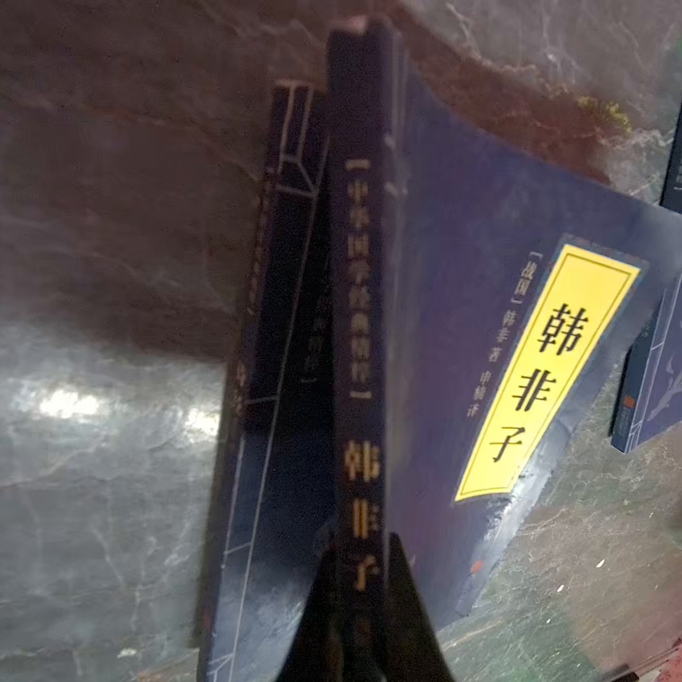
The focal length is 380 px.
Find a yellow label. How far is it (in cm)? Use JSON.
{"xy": [591, 280], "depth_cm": 11.7}
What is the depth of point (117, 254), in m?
0.085
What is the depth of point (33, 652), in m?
0.117
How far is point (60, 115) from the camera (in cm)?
7.2
